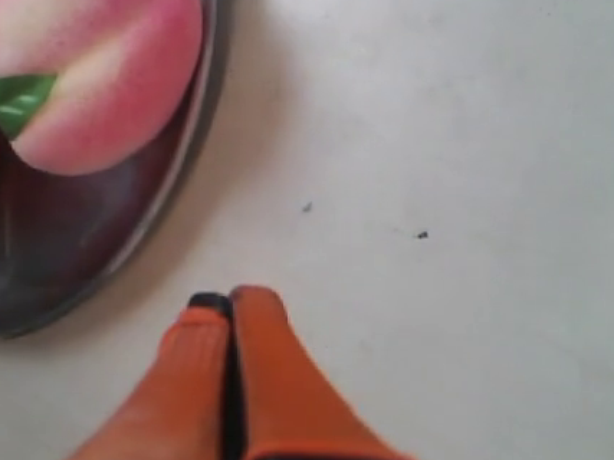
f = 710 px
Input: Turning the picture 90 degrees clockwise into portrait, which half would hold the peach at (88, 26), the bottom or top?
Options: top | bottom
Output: top
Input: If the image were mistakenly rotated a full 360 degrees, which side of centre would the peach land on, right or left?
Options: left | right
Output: left
